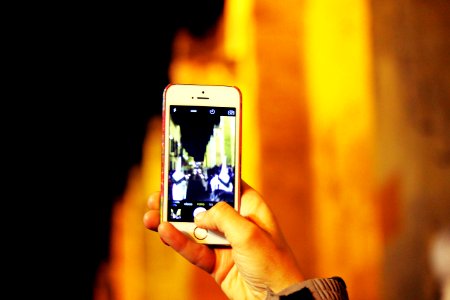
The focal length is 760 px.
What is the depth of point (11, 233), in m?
0.715
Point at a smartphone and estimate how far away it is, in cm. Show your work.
Position in the image: (199, 154)
Edge pixels: (195, 240), (203, 86)
Apparent span = sqrt((203 - 195)**2 + (240 - 86)**2) = 154 px
Actual span ~ 12.0 cm
Distance from the camera = focal length * actual span / apparent span = 760 * 12.0 / 154 = 59.2 cm
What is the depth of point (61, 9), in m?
0.753
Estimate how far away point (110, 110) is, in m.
0.770
